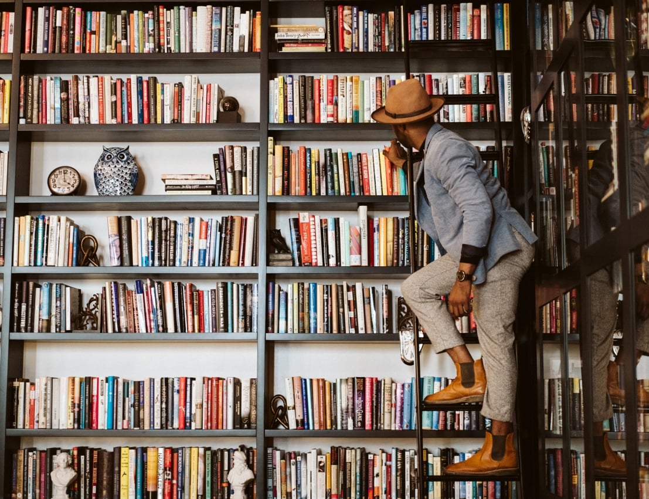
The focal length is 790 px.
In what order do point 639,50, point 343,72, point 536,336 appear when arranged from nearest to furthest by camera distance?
1. point 639,50
2. point 536,336
3. point 343,72

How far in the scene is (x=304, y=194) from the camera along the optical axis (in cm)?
367

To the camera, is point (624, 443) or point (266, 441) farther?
point (266, 441)

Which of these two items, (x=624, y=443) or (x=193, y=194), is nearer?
(x=624, y=443)

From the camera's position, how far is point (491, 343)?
2777 millimetres

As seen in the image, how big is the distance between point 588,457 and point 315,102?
207 centimetres

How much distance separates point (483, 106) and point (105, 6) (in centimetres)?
191

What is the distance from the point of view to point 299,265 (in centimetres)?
366

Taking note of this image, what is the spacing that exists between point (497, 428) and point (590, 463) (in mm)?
425

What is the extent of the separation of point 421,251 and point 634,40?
1857 mm

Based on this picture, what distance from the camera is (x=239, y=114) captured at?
3.88 metres

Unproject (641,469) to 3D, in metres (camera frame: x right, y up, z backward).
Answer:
(0.74, -0.52, -1.84)

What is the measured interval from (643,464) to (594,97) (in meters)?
1.04

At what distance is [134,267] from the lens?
11.8 ft

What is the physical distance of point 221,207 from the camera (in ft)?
12.6

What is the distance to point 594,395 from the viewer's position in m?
2.31

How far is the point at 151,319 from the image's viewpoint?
3645 mm

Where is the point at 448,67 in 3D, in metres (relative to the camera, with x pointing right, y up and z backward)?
(0.61, 0.90, -3.88)

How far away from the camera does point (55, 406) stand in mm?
3621

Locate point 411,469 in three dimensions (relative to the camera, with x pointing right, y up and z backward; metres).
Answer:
(0.39, -0.98, -3.52)

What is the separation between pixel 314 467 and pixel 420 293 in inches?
44.9

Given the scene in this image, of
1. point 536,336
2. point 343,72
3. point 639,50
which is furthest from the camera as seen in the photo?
point 343,72

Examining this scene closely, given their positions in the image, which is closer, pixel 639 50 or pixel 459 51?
pixel 639 50
